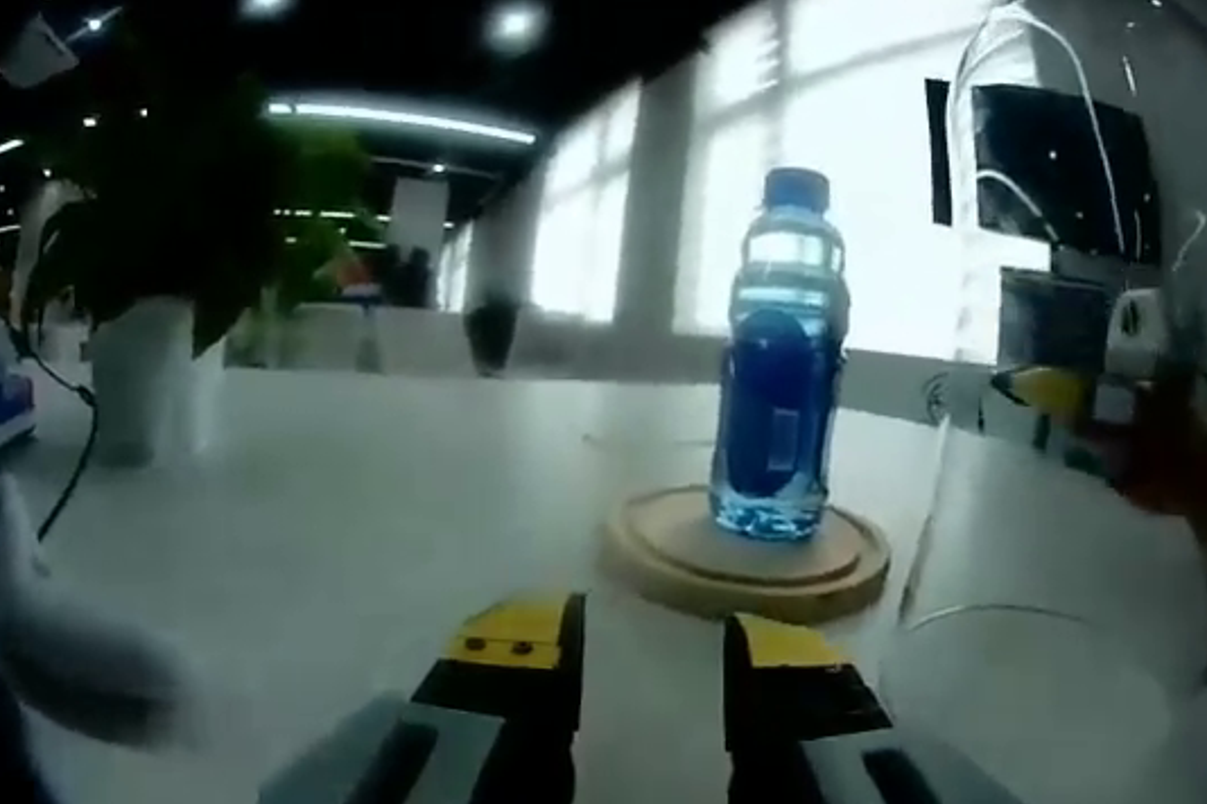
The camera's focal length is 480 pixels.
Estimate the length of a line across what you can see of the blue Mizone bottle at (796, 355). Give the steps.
True size ≈ 6.4 cm
Opposite edges: (727, 348), (842, 360)
Apparent size = √((842 - 727)² + (360 - 348)²) = 116 px
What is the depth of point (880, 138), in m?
1.48
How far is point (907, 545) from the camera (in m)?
0.30
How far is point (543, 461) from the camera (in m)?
0.46
